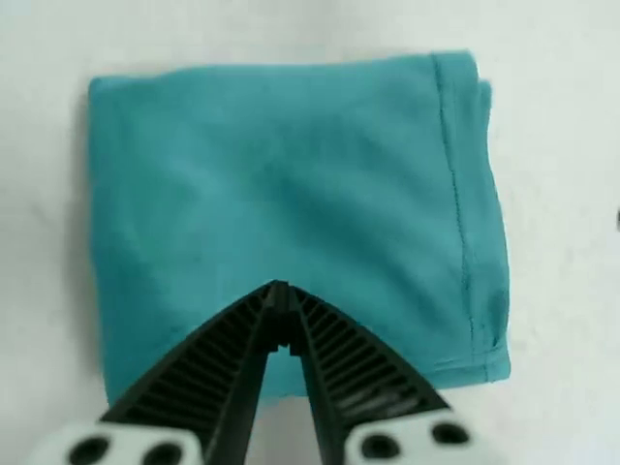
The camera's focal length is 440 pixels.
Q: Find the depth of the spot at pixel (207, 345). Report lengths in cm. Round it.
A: approximately 10 centimeters
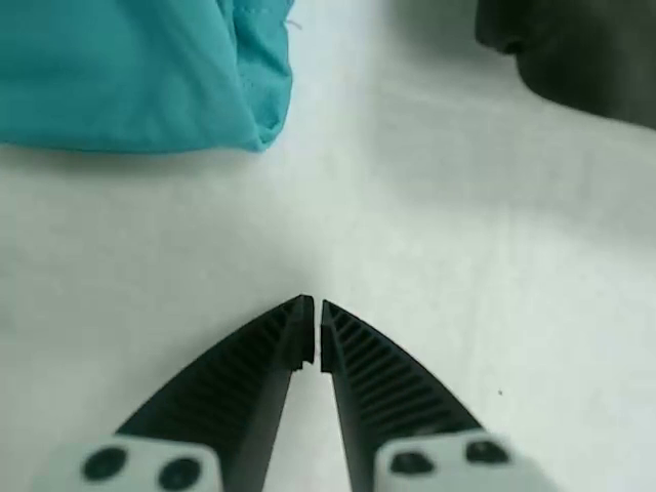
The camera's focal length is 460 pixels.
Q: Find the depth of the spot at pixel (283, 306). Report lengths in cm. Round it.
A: approximately 12 centimeters
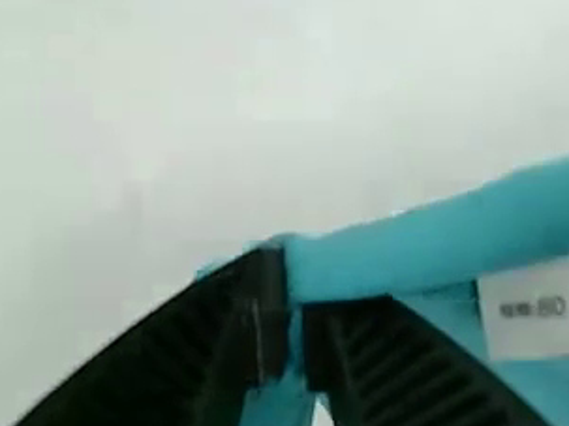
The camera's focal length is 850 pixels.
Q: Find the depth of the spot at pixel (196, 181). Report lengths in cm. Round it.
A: approximately 38 centimeters
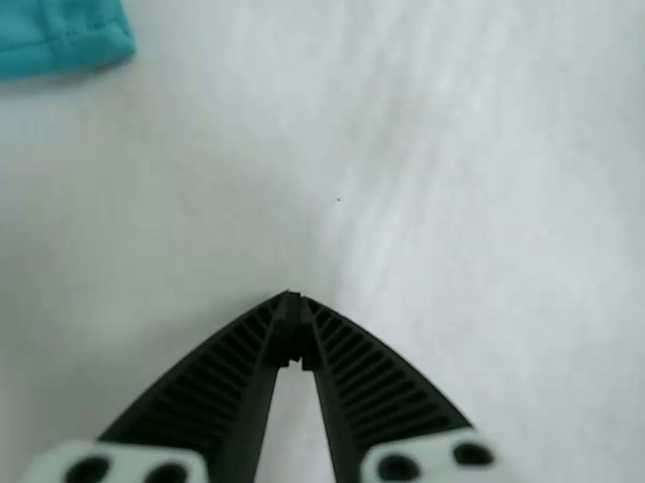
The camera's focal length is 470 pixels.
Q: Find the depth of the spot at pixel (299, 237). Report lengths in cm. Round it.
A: approximately 13 centimeters
